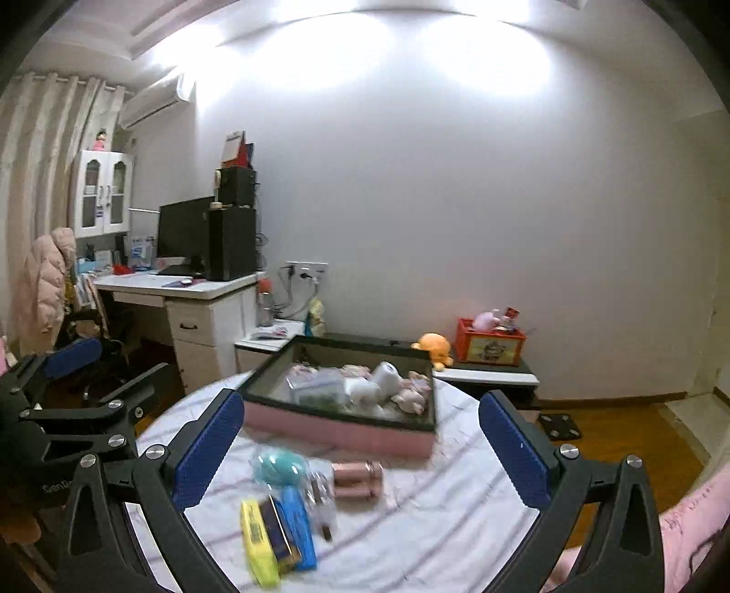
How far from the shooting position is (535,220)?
1.21 m

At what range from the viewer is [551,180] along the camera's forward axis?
44.32 inches

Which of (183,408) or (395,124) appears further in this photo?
(395,124)

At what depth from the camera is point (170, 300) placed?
3.588ft

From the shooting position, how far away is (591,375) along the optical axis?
134.2cm

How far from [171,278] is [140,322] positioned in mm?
1081

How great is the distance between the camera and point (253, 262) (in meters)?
1.44

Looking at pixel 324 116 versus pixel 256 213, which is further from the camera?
pixel 256 213

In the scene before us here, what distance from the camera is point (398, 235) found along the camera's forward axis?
4.489ft

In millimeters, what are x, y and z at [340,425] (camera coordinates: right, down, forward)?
(-23, 140, 328)

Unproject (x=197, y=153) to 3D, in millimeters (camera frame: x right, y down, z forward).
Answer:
(-1072, -1054, 1424)

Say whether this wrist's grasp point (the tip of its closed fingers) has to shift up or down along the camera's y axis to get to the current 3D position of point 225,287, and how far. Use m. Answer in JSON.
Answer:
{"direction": "up", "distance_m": 0.150}

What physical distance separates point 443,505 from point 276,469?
0.616 ft

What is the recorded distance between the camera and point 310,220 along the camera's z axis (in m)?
1.42

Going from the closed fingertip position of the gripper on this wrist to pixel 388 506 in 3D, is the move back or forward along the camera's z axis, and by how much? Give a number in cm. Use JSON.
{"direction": "forward", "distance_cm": 11.8}

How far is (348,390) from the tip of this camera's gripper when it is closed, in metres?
0.29

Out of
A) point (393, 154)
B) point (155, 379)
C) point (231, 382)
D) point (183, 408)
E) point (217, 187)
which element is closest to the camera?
point (155, 379)

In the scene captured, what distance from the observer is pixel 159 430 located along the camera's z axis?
0.30m

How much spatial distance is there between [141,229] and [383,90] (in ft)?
6.56

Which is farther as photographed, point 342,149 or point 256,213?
point 256,213

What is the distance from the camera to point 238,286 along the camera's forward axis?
127.0 centimetres

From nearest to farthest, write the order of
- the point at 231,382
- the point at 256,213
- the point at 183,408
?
1. the point at 183,408
2. the point at 231,382
3. the point at 256,213

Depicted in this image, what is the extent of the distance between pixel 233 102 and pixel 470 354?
2.03m

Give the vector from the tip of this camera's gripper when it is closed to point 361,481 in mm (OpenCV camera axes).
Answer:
(1, 135, 120)

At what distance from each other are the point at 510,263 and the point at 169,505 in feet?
5.04

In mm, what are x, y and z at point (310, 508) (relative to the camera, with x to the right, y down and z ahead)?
(-48, 197, 230)

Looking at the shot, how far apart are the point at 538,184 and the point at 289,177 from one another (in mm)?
1348
